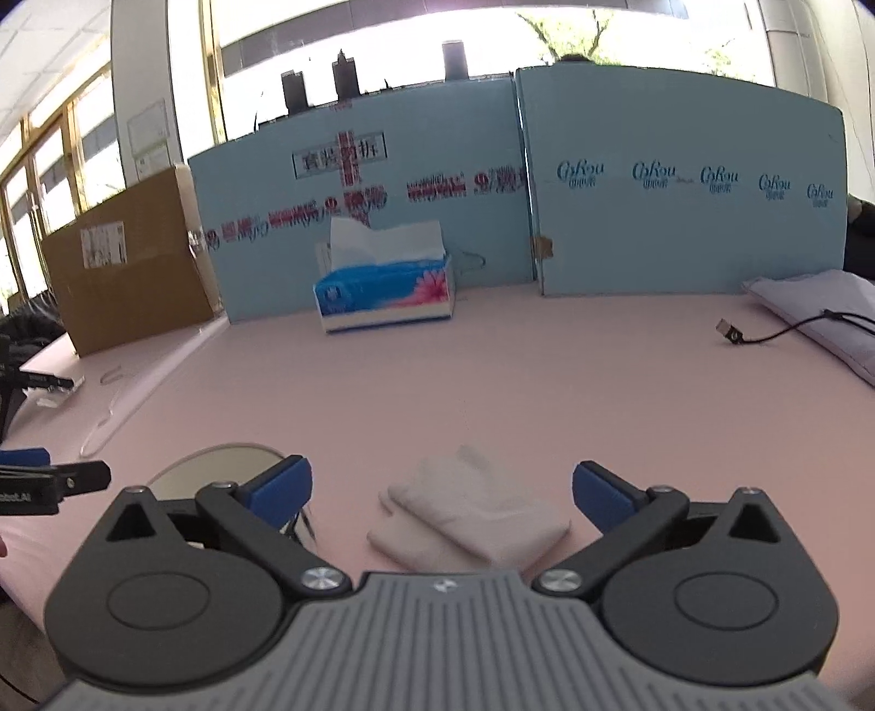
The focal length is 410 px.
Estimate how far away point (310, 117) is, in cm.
45.2
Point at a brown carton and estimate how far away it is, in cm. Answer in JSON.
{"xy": [129, 270], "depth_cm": 57.0}
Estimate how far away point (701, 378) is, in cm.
28.6
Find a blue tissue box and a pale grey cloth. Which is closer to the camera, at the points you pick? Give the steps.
Blue tissue box: pixel (375, 295), depth ≈ 45.2 cm
Pale grey cloth: pixel (773, 292), depth ≈ 34.8 cm
Comparison: 34.8 < 45.2
Answer: pale grey cloth
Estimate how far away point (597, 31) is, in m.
2.020
